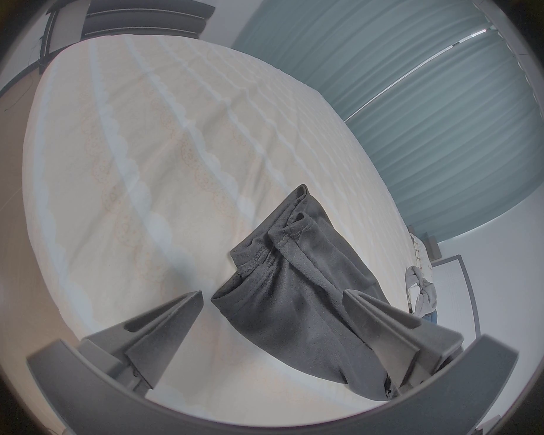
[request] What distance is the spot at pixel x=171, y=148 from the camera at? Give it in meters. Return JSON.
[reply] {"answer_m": 0.116}
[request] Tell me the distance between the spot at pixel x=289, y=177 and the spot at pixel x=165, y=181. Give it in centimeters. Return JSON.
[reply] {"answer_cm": 15.7}
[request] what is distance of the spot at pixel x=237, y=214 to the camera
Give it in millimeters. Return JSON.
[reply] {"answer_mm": 139}
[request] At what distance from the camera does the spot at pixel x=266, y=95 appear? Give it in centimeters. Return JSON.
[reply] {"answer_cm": 29.8}
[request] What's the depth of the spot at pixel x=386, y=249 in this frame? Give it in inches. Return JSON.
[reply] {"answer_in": 15.4}
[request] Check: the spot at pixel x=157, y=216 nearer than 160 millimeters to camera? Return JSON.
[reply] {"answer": true}
